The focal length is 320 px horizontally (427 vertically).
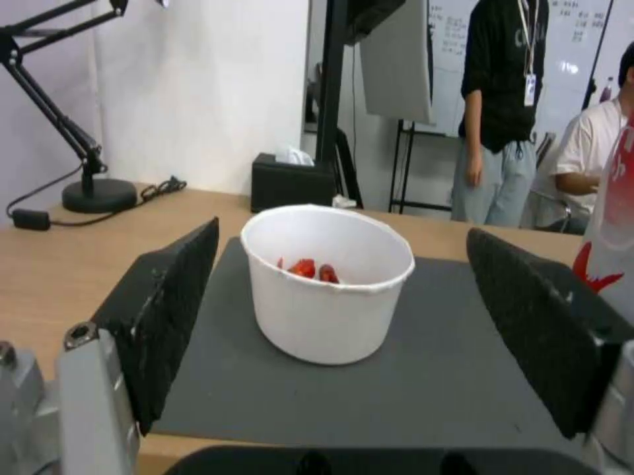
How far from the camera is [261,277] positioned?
38.5 cm

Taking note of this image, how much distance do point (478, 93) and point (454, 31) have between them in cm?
120.6

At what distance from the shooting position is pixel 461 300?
0.550m

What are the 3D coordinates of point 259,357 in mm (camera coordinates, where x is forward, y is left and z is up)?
(401, 71, -113)

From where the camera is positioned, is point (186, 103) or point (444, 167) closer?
point (186, 103)

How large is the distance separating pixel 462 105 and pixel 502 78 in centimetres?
117.1

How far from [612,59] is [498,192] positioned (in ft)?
6.725

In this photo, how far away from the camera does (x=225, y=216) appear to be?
0.766 metres

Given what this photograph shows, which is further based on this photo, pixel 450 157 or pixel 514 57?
pixel 450 157

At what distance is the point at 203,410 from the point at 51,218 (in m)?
0.560

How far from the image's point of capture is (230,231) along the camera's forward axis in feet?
2.293

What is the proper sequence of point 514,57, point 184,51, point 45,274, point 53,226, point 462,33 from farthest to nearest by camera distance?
point 462,33
point 514,57
point 184,51
point 53,226
point 45,274

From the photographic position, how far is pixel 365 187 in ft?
10.047

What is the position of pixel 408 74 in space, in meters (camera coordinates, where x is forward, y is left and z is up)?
(1.784, -0.513, 0.677)

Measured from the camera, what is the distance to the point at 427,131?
2802 mm

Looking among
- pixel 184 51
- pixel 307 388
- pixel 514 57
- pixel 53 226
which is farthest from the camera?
pixel 514 57

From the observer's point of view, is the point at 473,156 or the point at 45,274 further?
the point at 473,156

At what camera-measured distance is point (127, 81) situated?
840 millimetres

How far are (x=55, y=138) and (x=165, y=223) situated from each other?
1.435 ft

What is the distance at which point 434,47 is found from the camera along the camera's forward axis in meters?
2.652

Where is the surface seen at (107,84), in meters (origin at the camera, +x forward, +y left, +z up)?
(0.841, 0.550, 0.303)

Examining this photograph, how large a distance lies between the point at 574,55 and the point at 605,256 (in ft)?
10.025

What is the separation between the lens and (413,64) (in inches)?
68.20
